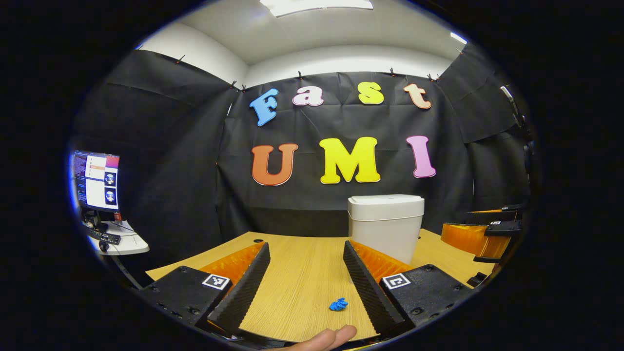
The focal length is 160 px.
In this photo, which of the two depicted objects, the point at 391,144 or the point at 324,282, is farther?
the point at 391,144

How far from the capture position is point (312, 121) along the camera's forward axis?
93.9cm

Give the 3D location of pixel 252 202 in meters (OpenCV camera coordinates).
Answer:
(-0.345, 0.158, 0.883)

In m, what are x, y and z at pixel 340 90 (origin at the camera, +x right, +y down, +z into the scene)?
(0.220, -0.731, 0.949)

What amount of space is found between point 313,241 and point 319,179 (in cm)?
38.1

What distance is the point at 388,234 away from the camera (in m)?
0.307

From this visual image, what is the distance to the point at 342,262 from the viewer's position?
1.608ft

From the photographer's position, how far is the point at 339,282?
36.4cm

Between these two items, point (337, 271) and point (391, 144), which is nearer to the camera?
point (337, 271)

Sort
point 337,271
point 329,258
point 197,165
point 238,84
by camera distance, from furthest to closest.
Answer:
point 238,84
point 197,165
point 329,258
point 337,271

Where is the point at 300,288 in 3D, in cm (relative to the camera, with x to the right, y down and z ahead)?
(-2.8, 34.7, 33.3)

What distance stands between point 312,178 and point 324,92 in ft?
2.375

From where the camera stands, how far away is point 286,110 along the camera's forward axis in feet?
3.165

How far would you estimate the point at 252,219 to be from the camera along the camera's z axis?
0.882 m

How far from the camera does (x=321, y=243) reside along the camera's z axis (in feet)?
2.240

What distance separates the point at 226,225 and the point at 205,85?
117.8cm

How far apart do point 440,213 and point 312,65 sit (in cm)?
174.2

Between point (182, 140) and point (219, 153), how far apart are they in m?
0.300

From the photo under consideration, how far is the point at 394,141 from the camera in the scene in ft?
2.738

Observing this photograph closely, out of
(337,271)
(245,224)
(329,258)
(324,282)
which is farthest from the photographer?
(245,224)

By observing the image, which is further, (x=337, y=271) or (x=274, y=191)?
(x=274, y=191)

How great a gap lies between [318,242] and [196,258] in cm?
56.6

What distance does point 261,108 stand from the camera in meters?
0.985
